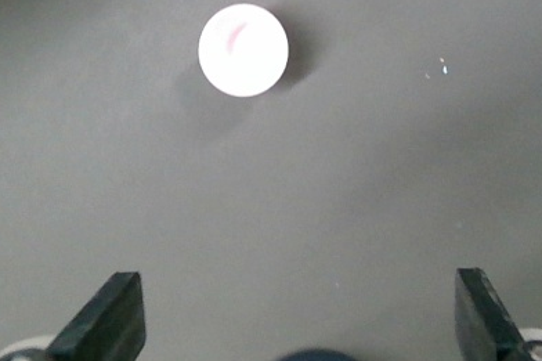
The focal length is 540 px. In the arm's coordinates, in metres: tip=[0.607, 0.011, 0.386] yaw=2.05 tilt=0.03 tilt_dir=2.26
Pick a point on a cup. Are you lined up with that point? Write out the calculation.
Cup: pixel (242, 50)
Going straight down, the gripper lands at: (313, 133)
Offset right in the image: about -0.061 m
Offset up in the image: about 0.085 m
Image right, in the arm's axes = (cos(yaw), sin(yaw)) = (cos(2.05), sin(2.05)) = (-0.461, 0.887)
Image up, in the arm's axes = (-sin(yaw), cos(yaw)) = (-0.887, -0.461)
Move = offset right * image right + offset up * image up = -0.061 * (-0.461, 0.887) + 0.085 * (-0.887, -0.461) = (-0.047, -0.093) m
Goal = tip + move = (0.607, 0.011) + (-0.047, -0.093) = (0.560, -0.082) m
Length of the move = sqrt((-0.047)^2 + (-0.093)^2) = 0.104 m
Lined up (within 0.02 m)? 0.104 >= 0.02, so no
